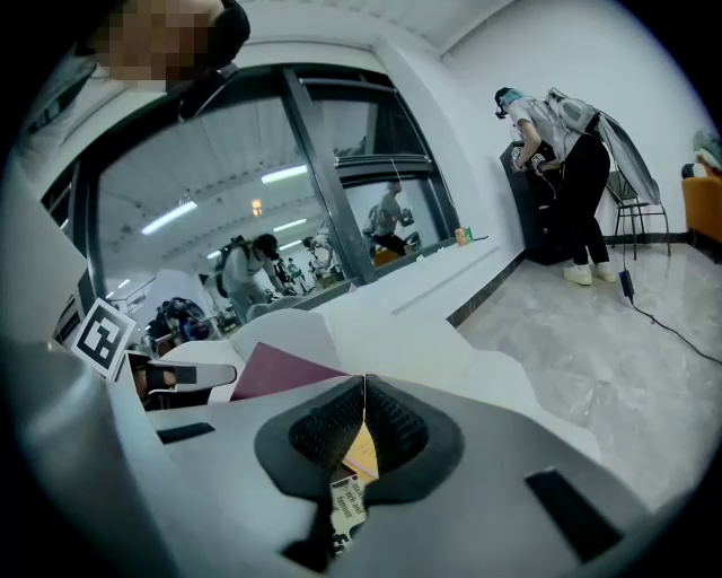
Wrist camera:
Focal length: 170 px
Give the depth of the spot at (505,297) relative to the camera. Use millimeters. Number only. 953
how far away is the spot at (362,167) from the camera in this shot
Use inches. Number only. 36.0
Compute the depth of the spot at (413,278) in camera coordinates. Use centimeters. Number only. 87.5
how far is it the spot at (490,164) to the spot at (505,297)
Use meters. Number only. 1.158
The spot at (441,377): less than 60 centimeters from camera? Yes
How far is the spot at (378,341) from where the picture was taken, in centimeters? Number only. 44.3
